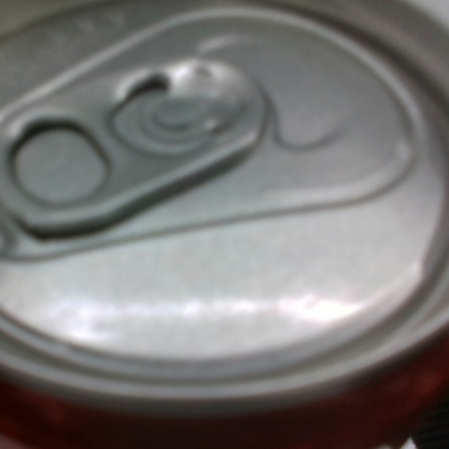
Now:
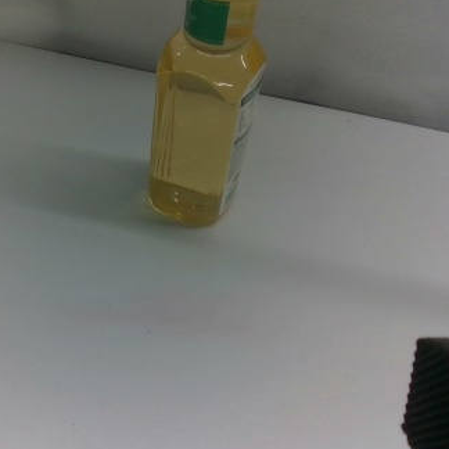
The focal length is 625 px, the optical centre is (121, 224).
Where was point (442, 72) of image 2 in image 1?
out of view
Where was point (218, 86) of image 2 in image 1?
out of view
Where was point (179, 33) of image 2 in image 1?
out of view
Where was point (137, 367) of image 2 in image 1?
out of view
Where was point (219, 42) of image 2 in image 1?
out of view
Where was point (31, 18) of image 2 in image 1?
out of view
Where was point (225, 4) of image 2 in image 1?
out of view
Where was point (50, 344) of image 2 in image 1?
out of view
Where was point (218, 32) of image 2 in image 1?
out of view
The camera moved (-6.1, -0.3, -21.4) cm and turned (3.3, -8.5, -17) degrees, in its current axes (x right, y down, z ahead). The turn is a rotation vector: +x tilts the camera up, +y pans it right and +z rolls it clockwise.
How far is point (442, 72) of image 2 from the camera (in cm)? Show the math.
Match in image 1: out of view, so can't triangulate
Estimated depth ≈ 54.8 cm
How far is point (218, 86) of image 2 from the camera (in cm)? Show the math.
Match in image 1: out of view, so can't triangulate
Estimated depth ≈ 36.8 cm
